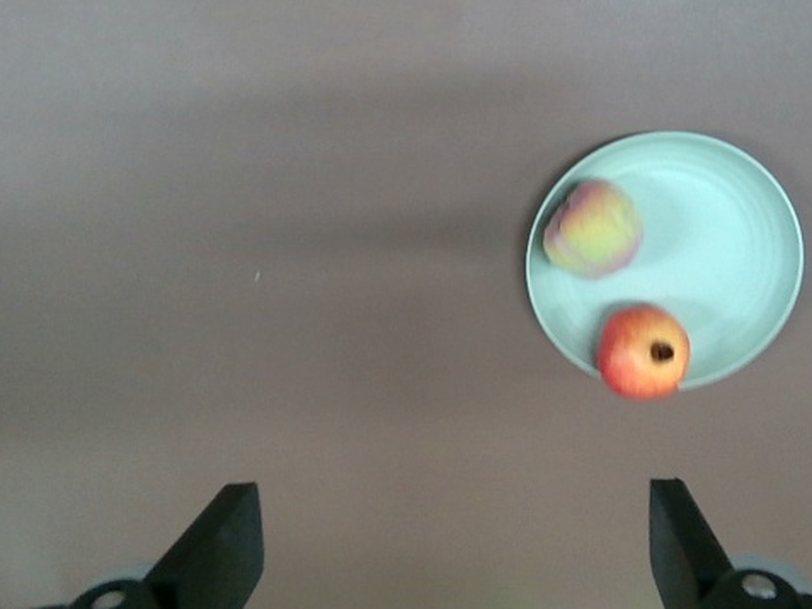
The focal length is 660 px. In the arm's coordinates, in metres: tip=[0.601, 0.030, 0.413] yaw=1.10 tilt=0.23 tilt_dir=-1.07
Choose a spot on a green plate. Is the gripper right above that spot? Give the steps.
Green plate: at (736, 249)
Where the gripper would land: (546, 174)
Offset right in the picture ≈ 0.159 m
Offset up in the picture ≈ -0.058 m
Picture right, in the arm's axes = (cos(yaw), sin(yaw)) = (cos(1.10), sin(1.10)) = (0.454, 0.891)
Picture up, in the arm's axes = (-sin(yaw), cos(yaw)) = (-0.891, 0.454)
Move = offset right × picture right + offset up × picture up = 0.159 × (0.454, 0.891) + (-0.058) × (-0.891, 0.454) = (0.124, 0.115) m
New position = tip + move = (0.601, 0.030) + (0.124, 0.115) = (0.725, 0.145) m
Length of the move = √(0.124² + 0.115²) = 0.169 m
Lined up (within 0.02 m)? 0.169 ≥ 0.02, so no
